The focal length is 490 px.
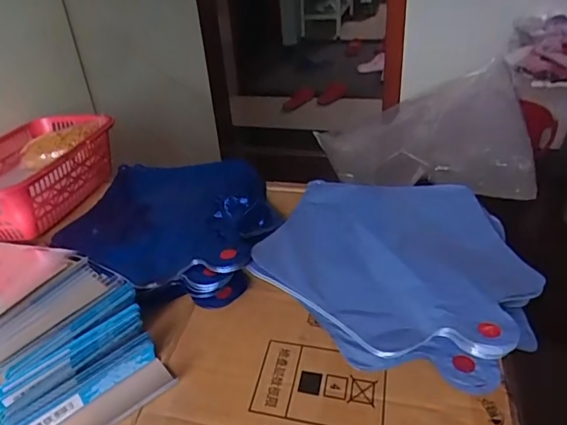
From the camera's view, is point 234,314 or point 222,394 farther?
point 234,314

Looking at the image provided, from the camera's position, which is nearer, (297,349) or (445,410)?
(445,410)

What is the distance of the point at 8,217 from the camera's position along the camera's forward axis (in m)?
0.515

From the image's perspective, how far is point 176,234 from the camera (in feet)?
1.720

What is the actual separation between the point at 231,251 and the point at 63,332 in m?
0.159

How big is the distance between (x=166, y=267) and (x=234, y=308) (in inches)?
3.54

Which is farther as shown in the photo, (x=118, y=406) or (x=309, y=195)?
(x=309, y=195)

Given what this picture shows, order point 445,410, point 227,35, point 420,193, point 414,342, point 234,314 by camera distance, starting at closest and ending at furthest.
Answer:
point 445,410
point 414,342
point 234,314
point 420,193
point 227,35

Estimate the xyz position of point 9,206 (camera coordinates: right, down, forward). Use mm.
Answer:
(-292, -6, 506)

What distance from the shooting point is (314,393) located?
0.354 meters

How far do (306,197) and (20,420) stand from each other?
0.362 meters

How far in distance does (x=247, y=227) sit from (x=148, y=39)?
1042mm

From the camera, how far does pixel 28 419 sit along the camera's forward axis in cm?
31.8

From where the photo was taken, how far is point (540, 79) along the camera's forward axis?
177.3cm

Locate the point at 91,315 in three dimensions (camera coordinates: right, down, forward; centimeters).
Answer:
(-15.3, 8.2, 38.2)

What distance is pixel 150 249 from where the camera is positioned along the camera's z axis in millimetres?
510

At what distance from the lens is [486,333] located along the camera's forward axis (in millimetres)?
381

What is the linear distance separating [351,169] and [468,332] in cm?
200.2

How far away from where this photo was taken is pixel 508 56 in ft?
7.710

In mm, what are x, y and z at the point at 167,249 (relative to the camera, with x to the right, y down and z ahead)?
(-120, 38, 503)

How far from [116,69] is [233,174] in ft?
3.354

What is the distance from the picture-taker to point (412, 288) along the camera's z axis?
1.400 ft

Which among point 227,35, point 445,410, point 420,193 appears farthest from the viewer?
point 227,35
